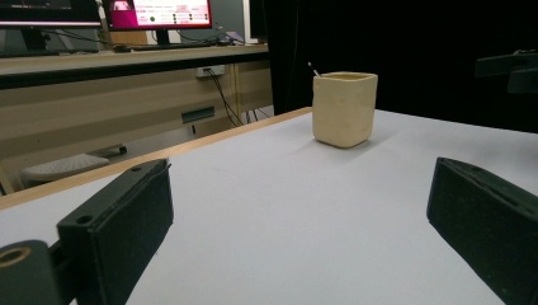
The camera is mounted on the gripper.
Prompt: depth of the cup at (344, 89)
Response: 0.401 m, roughly.

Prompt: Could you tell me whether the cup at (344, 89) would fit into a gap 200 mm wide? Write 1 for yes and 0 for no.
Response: 1

